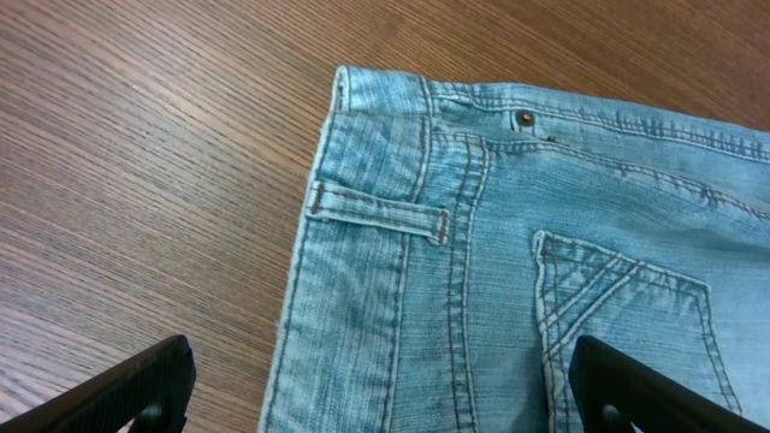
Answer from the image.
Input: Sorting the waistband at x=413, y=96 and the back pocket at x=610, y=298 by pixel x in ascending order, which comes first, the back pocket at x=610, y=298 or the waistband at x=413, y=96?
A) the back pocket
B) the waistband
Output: B)
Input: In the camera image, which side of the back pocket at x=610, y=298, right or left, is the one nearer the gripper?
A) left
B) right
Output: A)
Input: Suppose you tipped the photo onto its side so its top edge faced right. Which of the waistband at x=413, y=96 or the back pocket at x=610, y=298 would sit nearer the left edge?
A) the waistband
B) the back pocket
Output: B)
